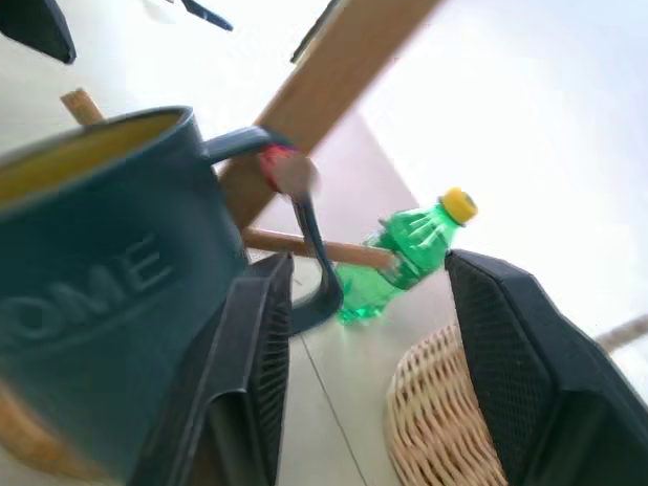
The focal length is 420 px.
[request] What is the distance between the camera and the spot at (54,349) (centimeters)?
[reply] 9.5 centimeters
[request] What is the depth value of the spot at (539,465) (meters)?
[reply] 0.064 meters
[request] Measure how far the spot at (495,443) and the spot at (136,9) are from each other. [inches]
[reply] 25.1 inches
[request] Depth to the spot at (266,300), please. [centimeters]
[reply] 7.3 centimeters
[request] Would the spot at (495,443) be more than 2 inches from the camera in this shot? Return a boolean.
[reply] true
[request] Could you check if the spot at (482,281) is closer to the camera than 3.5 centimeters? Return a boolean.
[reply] false
